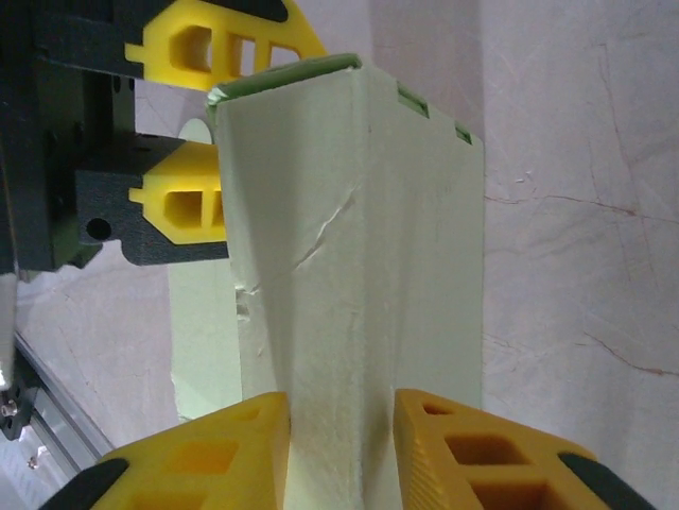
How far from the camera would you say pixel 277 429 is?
77 mm

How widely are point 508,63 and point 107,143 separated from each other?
144 mm

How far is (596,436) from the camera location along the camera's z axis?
5.83 inches

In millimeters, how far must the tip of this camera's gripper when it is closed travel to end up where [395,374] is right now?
15

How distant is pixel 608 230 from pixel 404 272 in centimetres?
9.1

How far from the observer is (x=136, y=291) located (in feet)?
0.90

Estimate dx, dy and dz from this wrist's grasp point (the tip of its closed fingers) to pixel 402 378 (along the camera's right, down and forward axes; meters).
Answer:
(0.015, -0.006, 0.007)

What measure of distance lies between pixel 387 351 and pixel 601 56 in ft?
0.42

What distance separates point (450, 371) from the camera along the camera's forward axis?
0.436 ft

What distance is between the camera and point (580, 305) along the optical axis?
0.15 meters

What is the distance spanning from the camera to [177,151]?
0.14 metres

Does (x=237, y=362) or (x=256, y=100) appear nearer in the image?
(x=256, y=100)

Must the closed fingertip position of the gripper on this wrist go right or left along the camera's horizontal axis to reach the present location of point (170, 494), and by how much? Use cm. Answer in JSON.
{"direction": "left", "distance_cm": 2.5}

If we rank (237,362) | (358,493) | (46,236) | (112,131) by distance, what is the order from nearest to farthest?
(358,493)
(46,236)
(112,131)
(237,362)

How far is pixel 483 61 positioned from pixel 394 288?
4.52 inches

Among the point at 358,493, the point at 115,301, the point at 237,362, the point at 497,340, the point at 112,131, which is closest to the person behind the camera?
the point at 358,493

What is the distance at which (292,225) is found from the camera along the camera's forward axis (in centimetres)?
8.6

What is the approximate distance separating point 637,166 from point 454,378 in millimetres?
93

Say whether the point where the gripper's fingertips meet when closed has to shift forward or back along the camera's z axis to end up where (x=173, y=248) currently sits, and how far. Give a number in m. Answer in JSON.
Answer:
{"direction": "forward", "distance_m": 0.025}

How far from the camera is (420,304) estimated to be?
10.9cm

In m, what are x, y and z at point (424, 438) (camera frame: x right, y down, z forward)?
(0.015, 0.030, 0.069)

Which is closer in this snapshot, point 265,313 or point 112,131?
point 265,313

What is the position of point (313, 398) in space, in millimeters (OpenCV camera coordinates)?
(-4, 30, 87)

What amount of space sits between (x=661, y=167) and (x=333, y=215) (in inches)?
4.79

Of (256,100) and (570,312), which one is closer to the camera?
(256,100)

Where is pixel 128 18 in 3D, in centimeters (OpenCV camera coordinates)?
(-4.6, -5.3, 9.2)

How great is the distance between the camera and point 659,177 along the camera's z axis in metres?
0.14
